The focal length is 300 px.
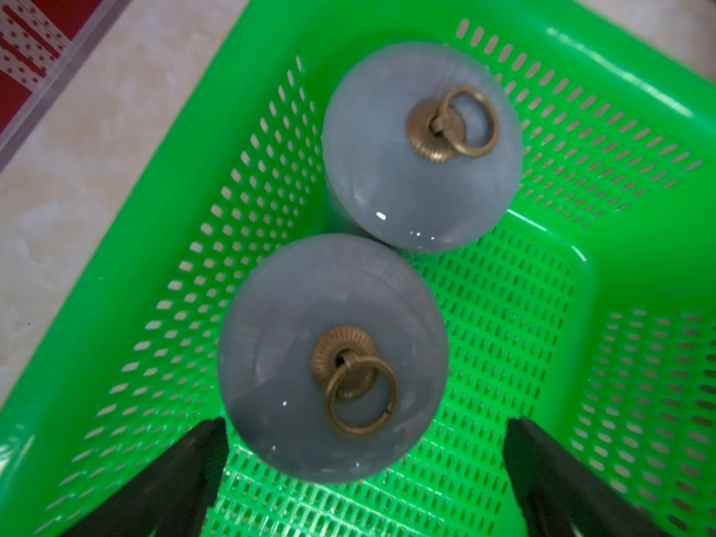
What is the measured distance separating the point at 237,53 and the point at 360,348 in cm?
10.2

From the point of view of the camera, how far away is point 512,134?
115 mm

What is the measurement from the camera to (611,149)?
0.487 feet

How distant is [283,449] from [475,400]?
14.0 centimetres

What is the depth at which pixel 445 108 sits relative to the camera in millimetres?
100

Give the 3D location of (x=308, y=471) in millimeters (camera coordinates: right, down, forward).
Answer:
(-16, 60, 97)

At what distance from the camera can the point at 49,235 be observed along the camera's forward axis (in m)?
0.180

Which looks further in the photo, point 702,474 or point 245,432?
point 702,474

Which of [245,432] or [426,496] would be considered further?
[426,496]

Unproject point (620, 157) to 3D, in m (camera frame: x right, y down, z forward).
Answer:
(0.132, -0.052, 0.149)

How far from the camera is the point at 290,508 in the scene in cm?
17.5

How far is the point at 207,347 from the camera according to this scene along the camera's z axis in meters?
0.147

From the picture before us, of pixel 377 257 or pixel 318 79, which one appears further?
pixel 318 79

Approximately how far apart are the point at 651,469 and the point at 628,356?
5.5cm

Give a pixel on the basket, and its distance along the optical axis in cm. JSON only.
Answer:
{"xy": [617, 88], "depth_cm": 12.7}

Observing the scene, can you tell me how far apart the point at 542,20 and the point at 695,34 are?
10.26 inches

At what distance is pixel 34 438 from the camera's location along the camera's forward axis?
0.085 m

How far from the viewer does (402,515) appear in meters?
0.181
